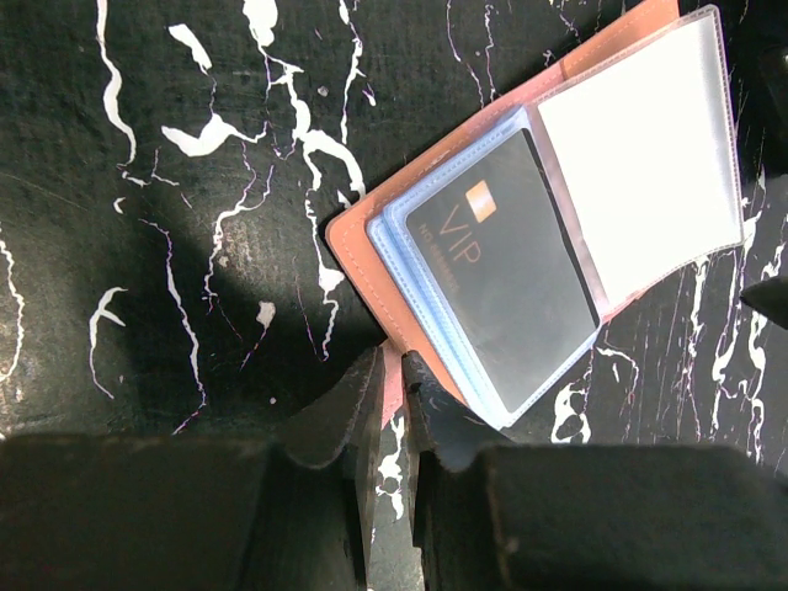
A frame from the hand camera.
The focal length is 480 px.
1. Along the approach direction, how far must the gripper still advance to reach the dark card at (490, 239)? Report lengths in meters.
About 0.033 meters, forward only.
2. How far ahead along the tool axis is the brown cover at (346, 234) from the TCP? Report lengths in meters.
0.021 meters from the fingertips.
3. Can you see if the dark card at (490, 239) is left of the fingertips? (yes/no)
no
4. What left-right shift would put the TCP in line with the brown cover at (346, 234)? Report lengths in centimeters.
It comes to 1.2 centimeters to the left.
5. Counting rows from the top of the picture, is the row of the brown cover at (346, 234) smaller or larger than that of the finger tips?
The row number is smaller for the brown cover at (346, 234).
